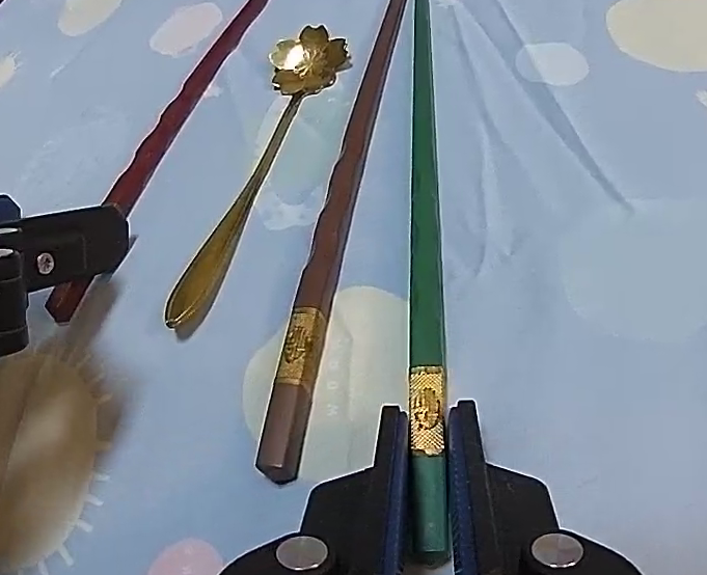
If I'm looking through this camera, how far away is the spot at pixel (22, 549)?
~0.133 meters
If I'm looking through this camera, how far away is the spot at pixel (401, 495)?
~0.098 meters
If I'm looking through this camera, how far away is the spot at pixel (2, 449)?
~0.152 meters
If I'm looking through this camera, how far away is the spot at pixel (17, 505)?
~0.141 meters
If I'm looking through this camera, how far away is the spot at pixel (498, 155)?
~0.170 meters
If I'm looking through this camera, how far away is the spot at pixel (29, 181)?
~0.225 meters
